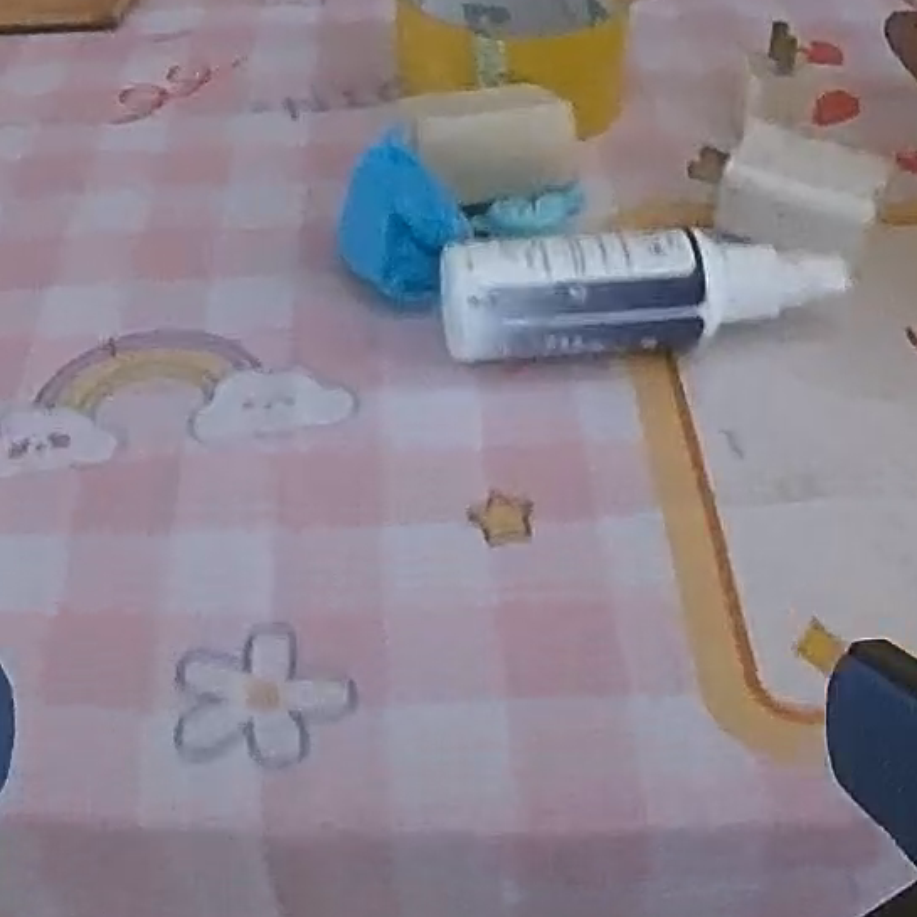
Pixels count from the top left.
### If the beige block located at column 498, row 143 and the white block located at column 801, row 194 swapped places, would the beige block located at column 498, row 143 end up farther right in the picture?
Yes

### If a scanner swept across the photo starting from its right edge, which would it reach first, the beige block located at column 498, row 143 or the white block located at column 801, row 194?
The white block

